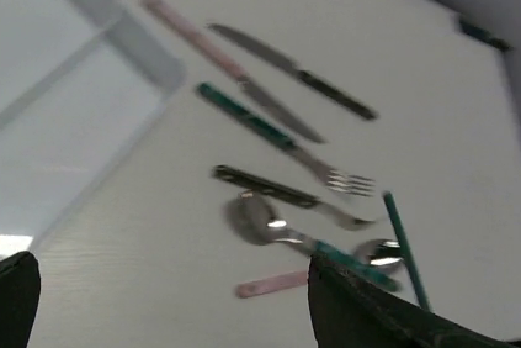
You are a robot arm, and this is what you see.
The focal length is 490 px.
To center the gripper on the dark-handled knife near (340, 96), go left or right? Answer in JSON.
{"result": "right"}
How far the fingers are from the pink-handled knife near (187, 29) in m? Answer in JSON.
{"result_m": 0.346}
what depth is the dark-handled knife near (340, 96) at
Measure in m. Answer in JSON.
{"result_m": 0.523}
